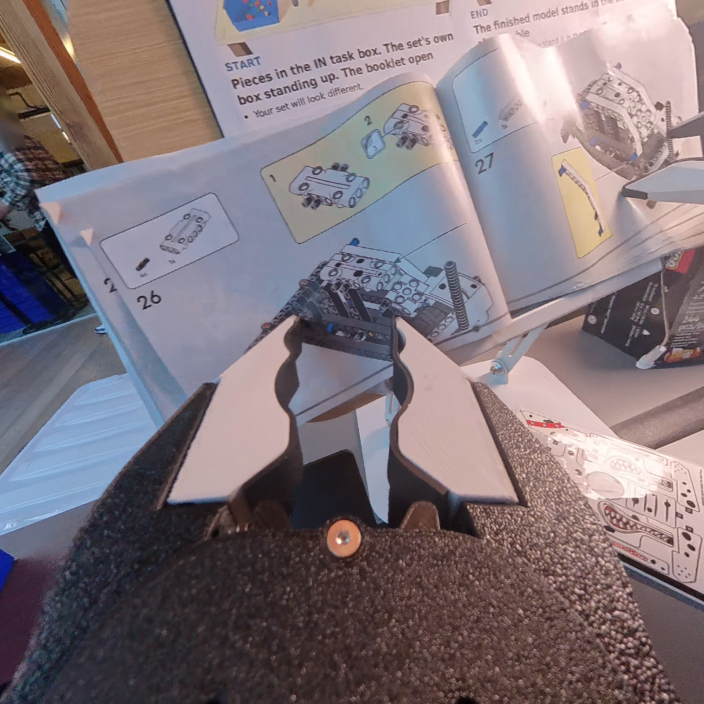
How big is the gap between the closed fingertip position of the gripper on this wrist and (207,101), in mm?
118

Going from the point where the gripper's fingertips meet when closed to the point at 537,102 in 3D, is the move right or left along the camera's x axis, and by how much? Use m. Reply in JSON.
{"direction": "right", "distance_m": 0.095}

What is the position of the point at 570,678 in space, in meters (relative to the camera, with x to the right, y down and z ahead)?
(0.028, 0.042, 0.038)

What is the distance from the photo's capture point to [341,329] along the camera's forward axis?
0.483ft

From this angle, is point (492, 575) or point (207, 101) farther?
point (207, 101)

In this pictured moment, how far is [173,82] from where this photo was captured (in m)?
0.128

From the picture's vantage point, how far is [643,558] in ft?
0.645

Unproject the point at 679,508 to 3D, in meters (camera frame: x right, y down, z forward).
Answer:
(0.238, 0.113, 0.214)

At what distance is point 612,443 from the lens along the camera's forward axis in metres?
0.258

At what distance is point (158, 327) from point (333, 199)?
10.1cm

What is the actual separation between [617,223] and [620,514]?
204 millimetres

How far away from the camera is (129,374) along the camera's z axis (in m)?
0.141

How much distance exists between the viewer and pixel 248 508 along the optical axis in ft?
0.210

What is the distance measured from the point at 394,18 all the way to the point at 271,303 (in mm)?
149

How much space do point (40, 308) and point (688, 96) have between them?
16.219 ft

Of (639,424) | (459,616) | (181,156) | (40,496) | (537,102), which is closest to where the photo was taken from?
(459,616)

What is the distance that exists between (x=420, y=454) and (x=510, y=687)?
0.039 m

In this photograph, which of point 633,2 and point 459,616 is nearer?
point 459,616

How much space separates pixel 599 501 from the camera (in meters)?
0.227

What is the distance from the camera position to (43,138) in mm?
3781

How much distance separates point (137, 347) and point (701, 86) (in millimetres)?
457

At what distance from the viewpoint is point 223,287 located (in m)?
0.138

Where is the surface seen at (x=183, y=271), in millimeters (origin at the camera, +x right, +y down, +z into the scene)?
(-76, -37, 134)

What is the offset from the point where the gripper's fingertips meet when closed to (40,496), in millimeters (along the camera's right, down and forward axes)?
(-723, 349, 533)

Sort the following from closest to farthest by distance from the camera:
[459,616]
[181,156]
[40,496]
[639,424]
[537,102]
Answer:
[459,616] < [181,156] < [537,102] < [639,424] < [40,496]

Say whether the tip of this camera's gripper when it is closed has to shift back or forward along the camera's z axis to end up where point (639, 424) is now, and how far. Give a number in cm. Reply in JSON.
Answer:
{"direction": "forward", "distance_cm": 11.8}

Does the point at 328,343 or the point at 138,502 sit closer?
the point at 138,502
